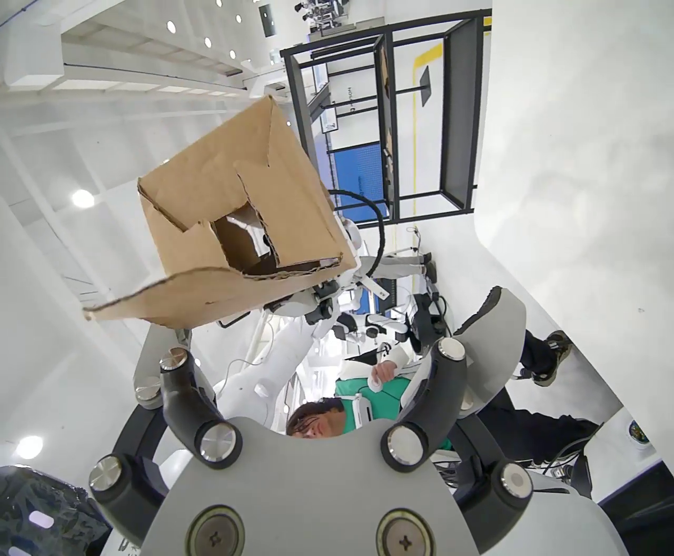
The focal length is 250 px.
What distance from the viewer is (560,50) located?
0.209m

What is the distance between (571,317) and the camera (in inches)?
10.39

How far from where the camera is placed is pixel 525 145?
0.969 ft

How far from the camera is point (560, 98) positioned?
22.5 centimetres

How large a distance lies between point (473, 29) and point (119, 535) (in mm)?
1500

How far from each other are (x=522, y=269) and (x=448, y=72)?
120.7cm

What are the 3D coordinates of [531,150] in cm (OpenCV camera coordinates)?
(27.2, -15.7, 28.6)

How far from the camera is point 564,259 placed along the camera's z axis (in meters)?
0.265

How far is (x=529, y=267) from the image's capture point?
1.089ft

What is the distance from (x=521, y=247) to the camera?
0.344 m

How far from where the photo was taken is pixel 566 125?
22.7 cm

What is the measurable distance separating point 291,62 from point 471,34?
2.161ft

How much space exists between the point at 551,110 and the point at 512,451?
3.235 ft

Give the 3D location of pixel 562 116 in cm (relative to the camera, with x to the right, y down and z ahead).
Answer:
(26.0, -16.7, 22.9)

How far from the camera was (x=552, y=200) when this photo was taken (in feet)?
0.882

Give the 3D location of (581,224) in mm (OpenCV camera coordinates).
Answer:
(277, -54, 233)
